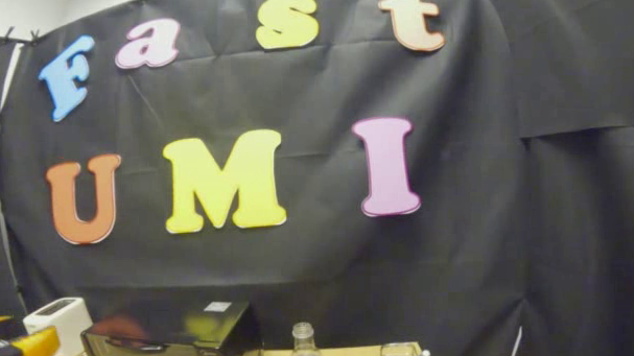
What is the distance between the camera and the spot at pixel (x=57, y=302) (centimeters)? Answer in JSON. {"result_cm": 80.3}
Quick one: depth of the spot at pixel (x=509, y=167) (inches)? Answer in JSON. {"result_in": 34.2}
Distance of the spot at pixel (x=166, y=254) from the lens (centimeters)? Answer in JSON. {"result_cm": 89.8}
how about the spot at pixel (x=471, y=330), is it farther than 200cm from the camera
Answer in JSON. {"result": false}
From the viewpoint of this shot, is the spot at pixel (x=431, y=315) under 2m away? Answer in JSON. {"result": true}
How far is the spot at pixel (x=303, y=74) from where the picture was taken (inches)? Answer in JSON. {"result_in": 37.4}
